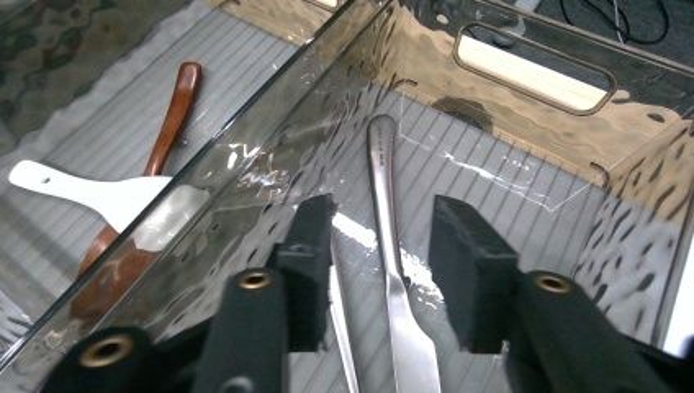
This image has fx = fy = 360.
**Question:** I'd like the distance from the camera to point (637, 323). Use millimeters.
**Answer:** 122 millimeters

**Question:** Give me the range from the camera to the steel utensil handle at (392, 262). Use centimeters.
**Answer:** 19.5 centimeters

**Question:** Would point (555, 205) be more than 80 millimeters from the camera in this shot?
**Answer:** yes

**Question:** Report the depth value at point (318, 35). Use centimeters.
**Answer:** 17.0 centimeters

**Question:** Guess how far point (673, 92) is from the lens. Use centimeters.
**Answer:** 16.4 centimeters

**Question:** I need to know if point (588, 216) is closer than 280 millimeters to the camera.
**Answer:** yes

